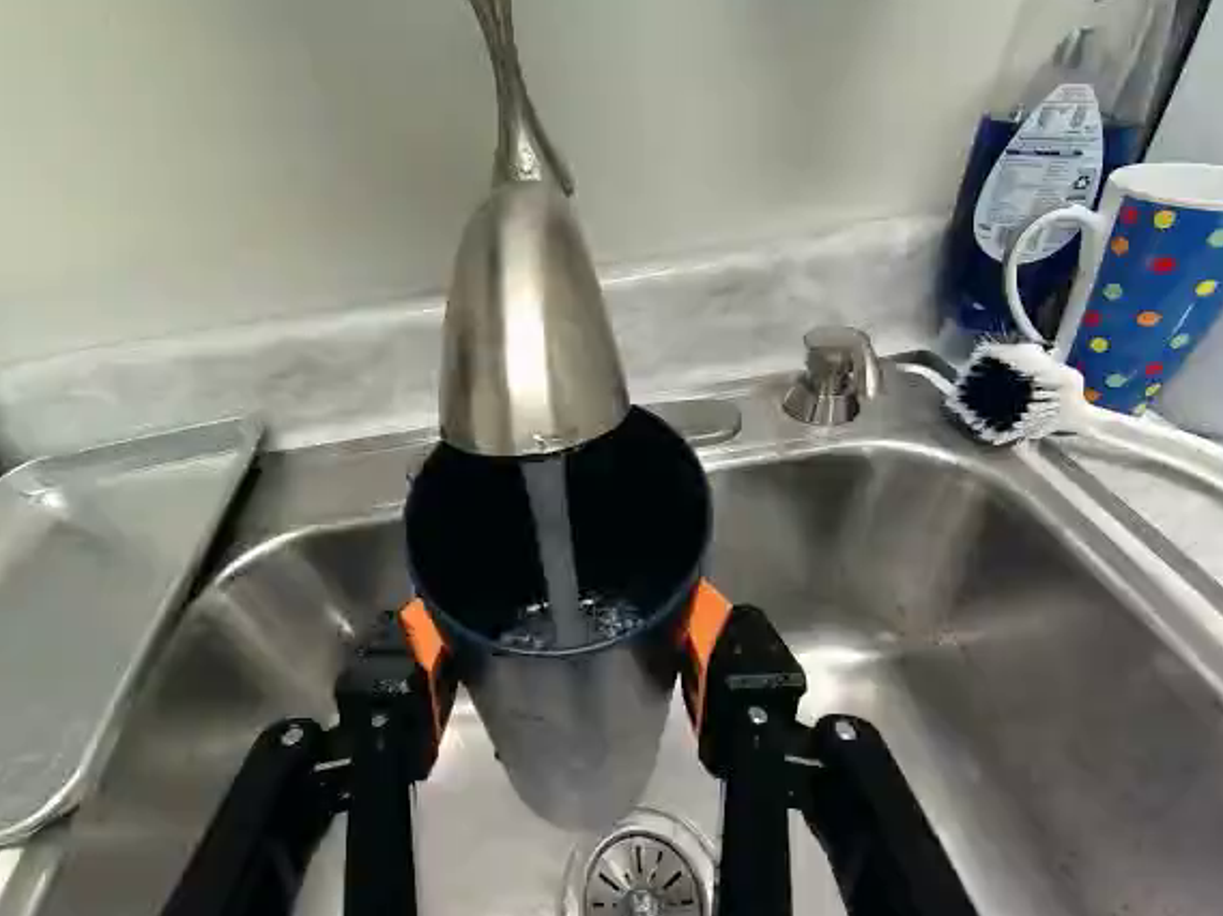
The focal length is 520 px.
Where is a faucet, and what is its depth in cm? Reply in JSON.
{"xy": [817, 407], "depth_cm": 38.4}
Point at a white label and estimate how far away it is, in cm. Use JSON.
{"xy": [1047, 170], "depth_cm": 32.1}
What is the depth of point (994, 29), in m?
0.337
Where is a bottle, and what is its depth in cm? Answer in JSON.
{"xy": [1062, 123], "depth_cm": 30.4}
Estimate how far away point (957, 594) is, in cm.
36.3
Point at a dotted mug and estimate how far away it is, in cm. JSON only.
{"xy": [1114, 310], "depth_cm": 30.4}
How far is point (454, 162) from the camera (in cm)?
36.4
